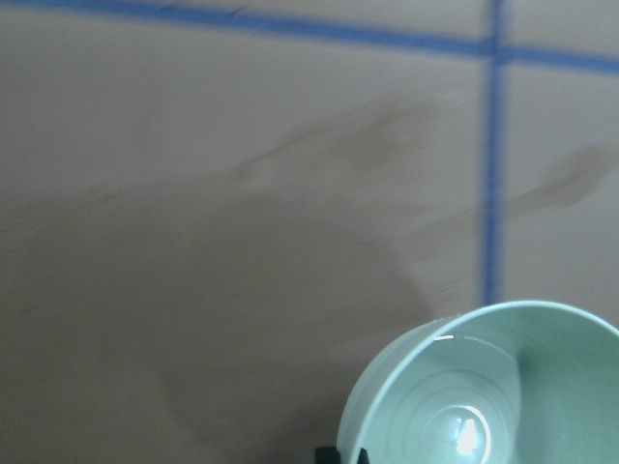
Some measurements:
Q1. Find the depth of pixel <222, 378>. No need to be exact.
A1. Approx. 200 millimetres.

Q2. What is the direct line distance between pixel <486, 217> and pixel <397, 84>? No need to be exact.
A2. Approx. 81 millimetres.

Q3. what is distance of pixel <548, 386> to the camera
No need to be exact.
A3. Approx. 196 millimetres.

